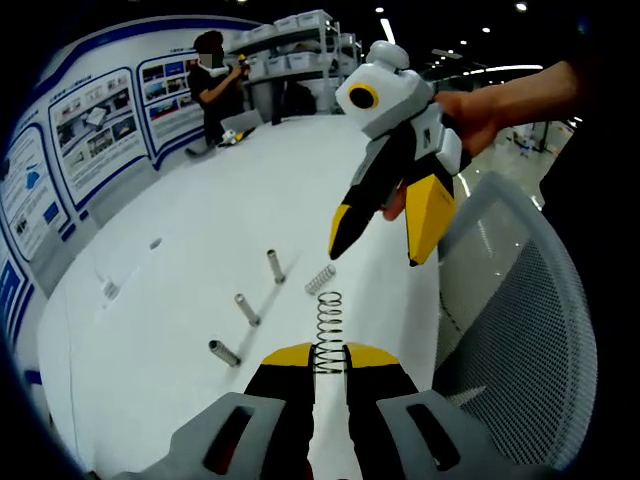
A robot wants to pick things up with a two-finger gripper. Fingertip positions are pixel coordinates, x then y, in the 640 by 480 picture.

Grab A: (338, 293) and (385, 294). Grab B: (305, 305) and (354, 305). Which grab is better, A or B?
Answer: B

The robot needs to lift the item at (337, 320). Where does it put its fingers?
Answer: [[308, 315], [351, 316]]

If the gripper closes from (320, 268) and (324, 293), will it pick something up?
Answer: No

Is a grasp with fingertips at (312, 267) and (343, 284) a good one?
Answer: Yes

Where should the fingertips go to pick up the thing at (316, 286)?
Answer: [[309, 273], [335, 287]]

